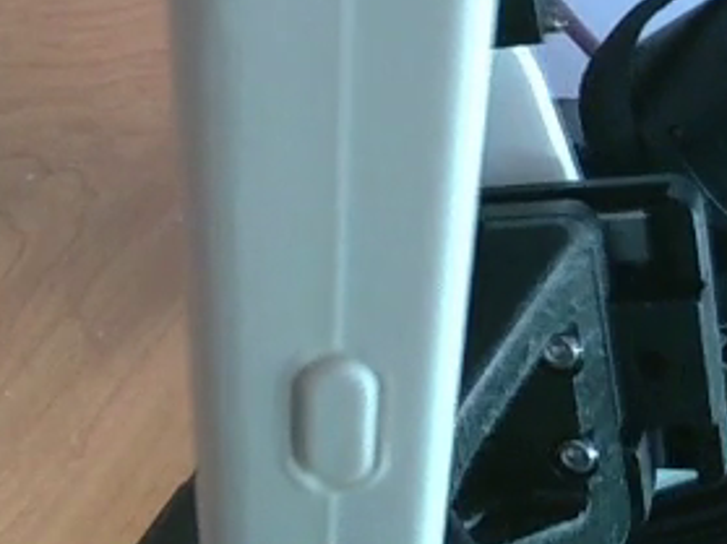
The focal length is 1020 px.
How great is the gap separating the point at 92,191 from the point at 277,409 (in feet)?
1.453

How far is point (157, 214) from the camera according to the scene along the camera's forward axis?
0.521 m

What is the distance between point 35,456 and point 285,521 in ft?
1.158

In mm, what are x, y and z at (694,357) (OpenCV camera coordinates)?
(65, 16, 209)

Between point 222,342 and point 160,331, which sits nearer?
point 222,342

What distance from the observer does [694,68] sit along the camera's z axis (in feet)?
0.840

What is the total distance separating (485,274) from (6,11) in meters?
0.365

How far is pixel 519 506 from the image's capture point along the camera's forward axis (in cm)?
19.5

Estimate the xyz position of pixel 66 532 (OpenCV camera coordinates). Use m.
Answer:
(-0.112, 0.097, 0.385)

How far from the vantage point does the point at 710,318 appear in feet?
0.695

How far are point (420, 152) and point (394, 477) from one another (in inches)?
0.75

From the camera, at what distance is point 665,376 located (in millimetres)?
211

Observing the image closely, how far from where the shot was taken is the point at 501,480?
0.196 metres

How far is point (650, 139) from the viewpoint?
26.0 cm

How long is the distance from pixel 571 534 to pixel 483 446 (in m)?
0.022

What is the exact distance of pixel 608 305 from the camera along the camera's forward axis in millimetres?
209

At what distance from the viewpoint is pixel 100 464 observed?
41.4cm

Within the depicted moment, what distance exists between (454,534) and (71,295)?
380 mm

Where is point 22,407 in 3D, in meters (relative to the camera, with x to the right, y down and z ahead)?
(-0.131, 0.052, 0.388)

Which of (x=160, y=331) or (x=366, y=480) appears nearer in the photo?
(x=366, y=480)

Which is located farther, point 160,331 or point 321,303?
point 160,331
